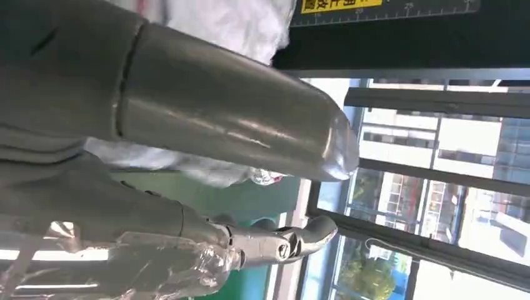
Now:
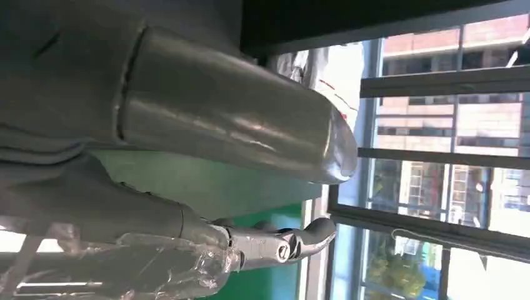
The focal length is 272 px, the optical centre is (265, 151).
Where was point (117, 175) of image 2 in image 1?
hidden
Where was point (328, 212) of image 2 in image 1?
[308, 213]
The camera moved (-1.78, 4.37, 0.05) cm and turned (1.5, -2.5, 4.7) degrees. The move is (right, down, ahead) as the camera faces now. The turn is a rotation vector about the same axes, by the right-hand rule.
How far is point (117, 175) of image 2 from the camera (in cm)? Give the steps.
Same point in image 1: hidden, so can't triangulate
Depth by eye ≈ 29.3 cm
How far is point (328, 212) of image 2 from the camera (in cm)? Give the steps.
Same point in image 1: (308, 213)
Lens distortion: small
With the camera's turn undone = (308, 213) rotated by (-1.5, 2.5, -4.7) degrees = (326, 217)
Parallax in y = 217 - 212 = 5 px, too small to triangulate
Depth by eye ≈ 230.3 cm
